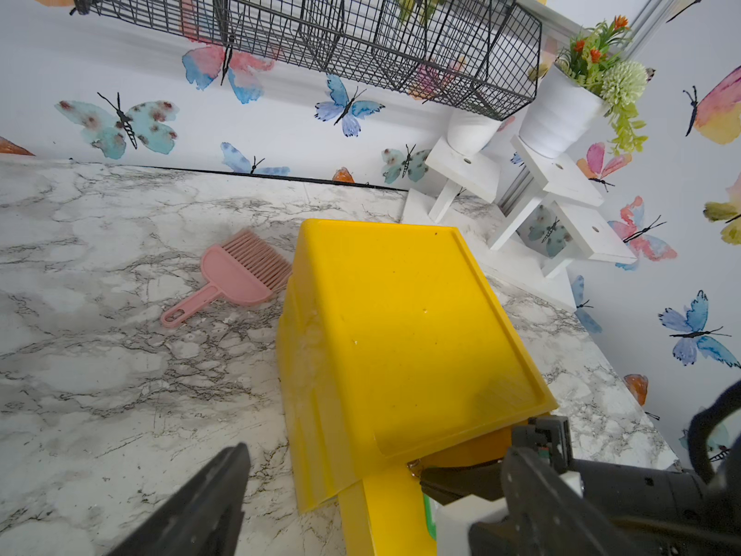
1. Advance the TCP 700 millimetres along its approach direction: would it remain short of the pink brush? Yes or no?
no
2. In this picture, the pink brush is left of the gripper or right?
left
